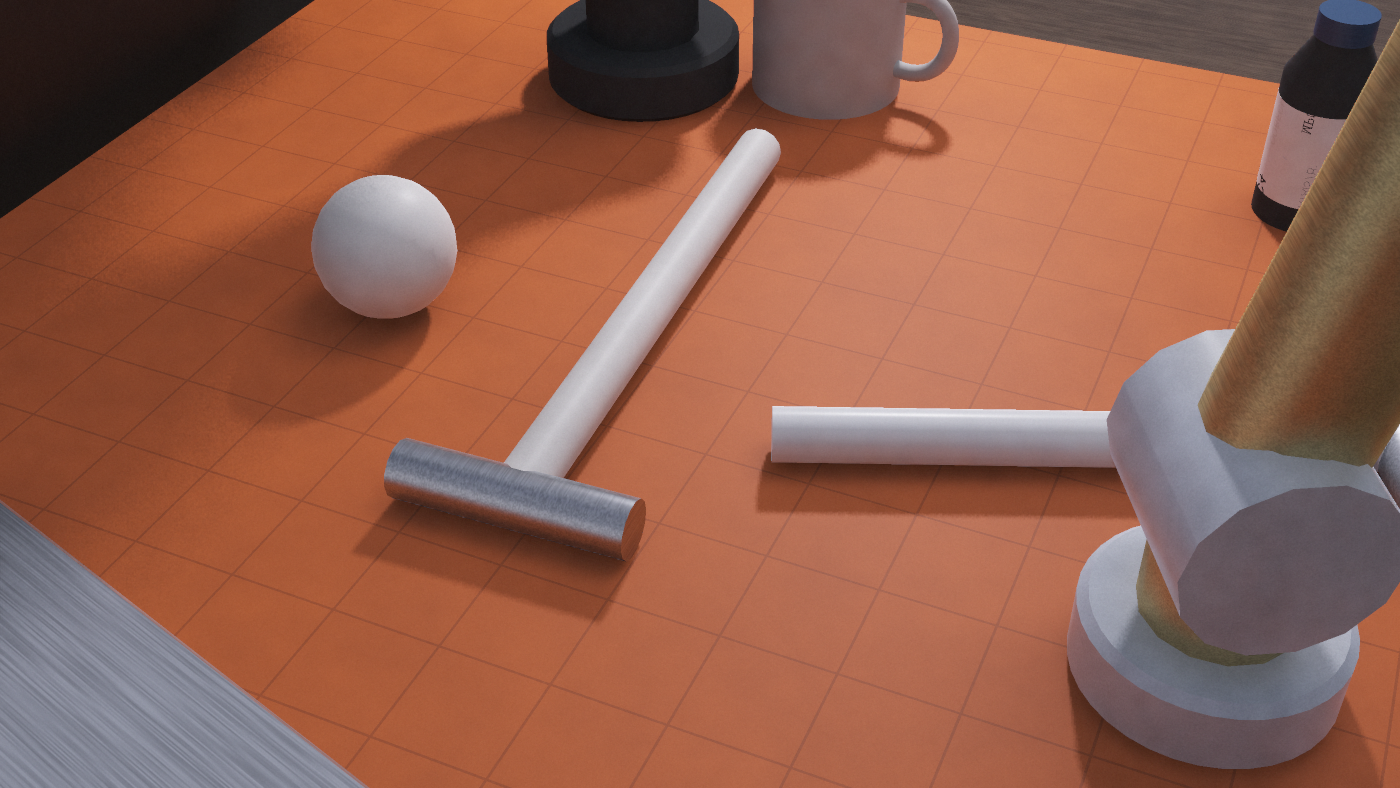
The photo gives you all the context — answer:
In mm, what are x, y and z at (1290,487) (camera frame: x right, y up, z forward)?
(188, -30, 521)

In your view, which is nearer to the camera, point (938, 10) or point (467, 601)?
point (467, 601)

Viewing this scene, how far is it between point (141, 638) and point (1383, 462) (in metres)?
0.521

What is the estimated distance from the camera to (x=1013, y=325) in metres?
0.814

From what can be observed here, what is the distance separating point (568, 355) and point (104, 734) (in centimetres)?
28.8

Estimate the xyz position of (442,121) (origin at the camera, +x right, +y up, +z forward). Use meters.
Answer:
(-0.154, 0.162, 0.977)

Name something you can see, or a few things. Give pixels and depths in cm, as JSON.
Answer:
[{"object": "mug", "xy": [839, 54], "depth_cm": 95.1}, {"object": "hammer", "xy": [587, 394], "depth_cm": 73.4}]

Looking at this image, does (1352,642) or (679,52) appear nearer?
(1352,642)

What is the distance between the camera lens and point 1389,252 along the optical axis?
48.8 cm

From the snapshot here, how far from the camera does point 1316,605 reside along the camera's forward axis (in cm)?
55.6

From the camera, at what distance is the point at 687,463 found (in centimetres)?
73.3

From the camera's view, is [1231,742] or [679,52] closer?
[1231,742]

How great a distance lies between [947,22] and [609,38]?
0.198 m

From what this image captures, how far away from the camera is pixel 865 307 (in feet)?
2.712

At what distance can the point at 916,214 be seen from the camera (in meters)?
0.895

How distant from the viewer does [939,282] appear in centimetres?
84.4

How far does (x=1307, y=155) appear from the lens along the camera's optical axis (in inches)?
33.50

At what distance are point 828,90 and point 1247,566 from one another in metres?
0.497
